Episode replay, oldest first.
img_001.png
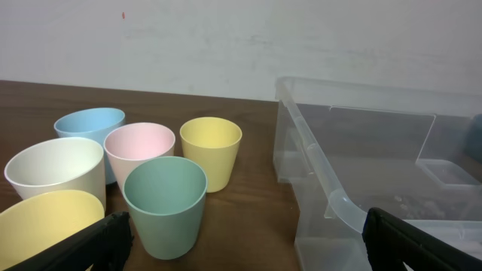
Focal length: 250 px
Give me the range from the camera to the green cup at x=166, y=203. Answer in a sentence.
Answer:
Relative to the camera, the green cup at x=166, y=203 sits at a depth of 27.8 centimetres.
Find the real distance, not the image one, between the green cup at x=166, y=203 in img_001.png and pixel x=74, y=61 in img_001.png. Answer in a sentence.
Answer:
The vector from the green cup at x=166, y=203 in img_001.png to pixel x=74, y=61 in img_001.png has a length of 49.3 centimetres.
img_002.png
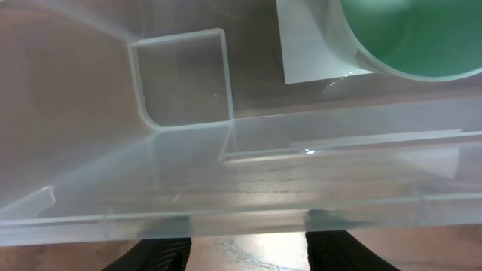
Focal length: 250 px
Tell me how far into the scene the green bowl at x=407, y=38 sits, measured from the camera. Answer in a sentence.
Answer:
The scene depth at the green bowl at x=407, y=38 is 16.7 centimetres.
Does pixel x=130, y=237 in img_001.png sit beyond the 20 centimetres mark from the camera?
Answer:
no
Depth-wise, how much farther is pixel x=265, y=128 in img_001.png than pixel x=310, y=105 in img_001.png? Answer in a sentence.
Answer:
From the camera, pixel x=265, y=128 in img_001.png is more distant than pixel x=310, y=105 in img_001.png by 13.3 centimetres.
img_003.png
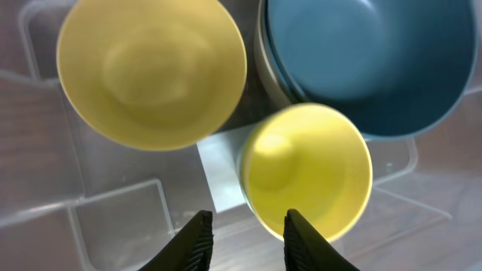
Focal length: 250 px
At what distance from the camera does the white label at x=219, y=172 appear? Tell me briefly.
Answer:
The white label at x=219, y=172 sits 23.3 centimetres from the camera.
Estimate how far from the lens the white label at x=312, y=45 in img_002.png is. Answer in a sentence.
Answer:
Relative to the camera, the white label at x=312, y=45 in img_002.png sits at a depth of 17.6 centimetres.
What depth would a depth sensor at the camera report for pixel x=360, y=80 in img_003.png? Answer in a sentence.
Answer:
Looking through the camera, pixel x=360, y=80 in img_003.png is about 23.8 centimetres away.
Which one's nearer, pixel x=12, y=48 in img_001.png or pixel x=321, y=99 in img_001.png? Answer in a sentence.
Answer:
Between pixel x=12, y=48 in img_001.png and pixel x=321, y=99 in img_001.png, the one closer to the camera is pixel x=321, y=99 in img_001.png.
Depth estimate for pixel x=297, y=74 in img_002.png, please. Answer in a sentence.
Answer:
From where the picture was taken, pixel x=297, y=74 in img_002.png is about 18.2 centimetres away.
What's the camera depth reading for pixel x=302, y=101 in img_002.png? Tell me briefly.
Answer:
The scene depth at pixel x=302, y=101 in img_002.png is 18.6 centimetres.
